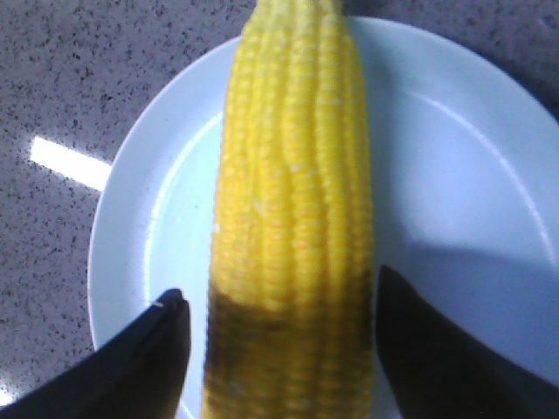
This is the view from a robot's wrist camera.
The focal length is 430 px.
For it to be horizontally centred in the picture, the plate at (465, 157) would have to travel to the left.
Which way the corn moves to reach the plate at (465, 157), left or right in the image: right.
